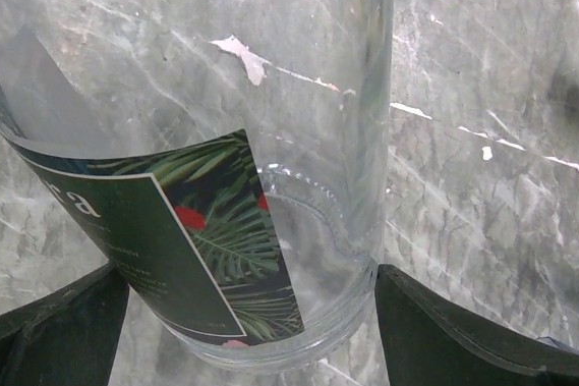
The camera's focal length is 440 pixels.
### If the end effector travels 20 cm straight along where it's pointed, does it stop short of the bottle at pixel [181, 94]?
[1] No
[2] Yes
1

### What is the lateral distance, with direction, from the gripper tips to the bottle at pixel [181, 94]?
[1] 3.1 cm right
[2] 3.1 cm left
2

